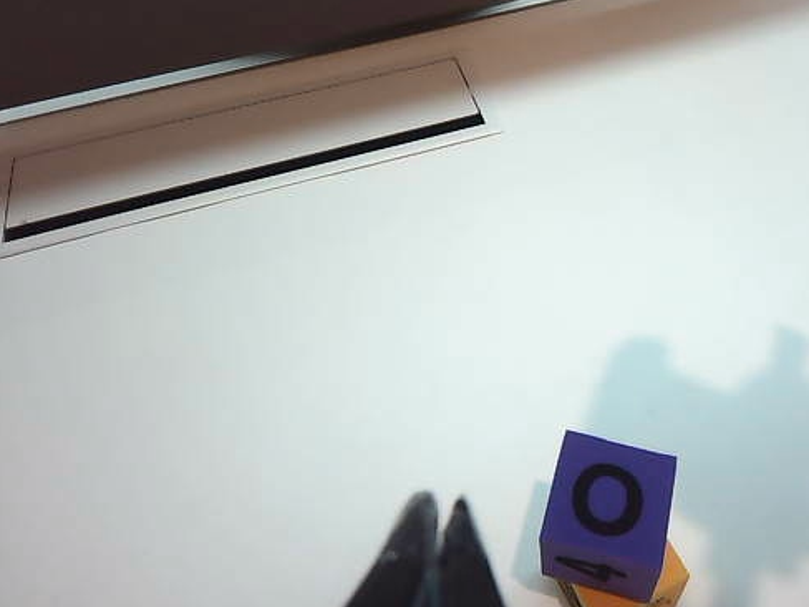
### Straight-line distance, gripper fingertips to the purple block @ (602, 539)? Answer in meters.
0.243 metres

